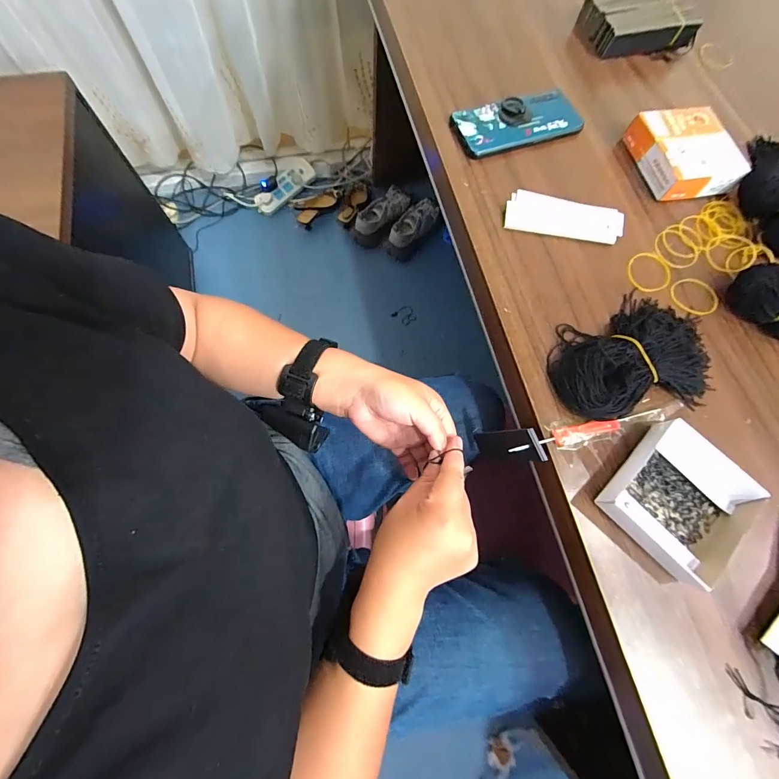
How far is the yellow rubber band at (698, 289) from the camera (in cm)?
39.5
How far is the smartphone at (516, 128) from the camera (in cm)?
45.3
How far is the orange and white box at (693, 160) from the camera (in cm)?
44.1
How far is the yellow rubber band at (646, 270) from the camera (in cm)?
40.5
